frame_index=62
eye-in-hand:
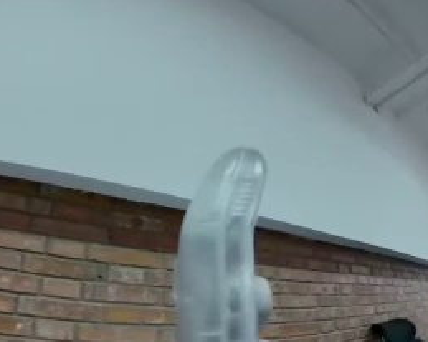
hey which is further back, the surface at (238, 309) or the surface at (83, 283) the surface at (83, 283)
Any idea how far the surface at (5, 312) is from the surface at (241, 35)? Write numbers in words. sixty-three inches
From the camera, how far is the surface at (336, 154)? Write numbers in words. fifty-one inches
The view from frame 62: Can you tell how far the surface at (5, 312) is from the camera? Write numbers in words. eighteen inches
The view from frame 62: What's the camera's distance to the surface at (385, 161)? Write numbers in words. sixty-seven inches
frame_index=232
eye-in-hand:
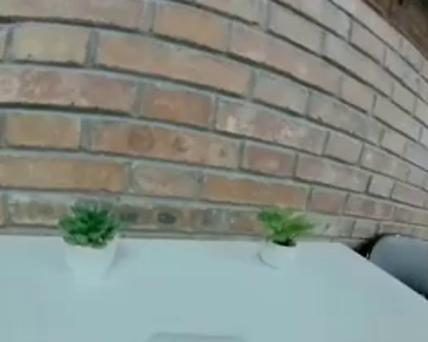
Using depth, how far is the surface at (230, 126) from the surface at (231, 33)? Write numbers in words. six inches
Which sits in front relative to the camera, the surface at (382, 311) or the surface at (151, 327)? the surface at (151, 327)
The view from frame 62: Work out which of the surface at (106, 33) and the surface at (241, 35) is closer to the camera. the surface at (106, 33)
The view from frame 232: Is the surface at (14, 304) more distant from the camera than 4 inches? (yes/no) yes
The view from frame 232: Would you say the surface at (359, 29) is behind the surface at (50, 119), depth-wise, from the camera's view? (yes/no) yes
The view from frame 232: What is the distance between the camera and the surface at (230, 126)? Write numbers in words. sixteen inches
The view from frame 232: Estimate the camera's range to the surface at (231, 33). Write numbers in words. fifteen inches
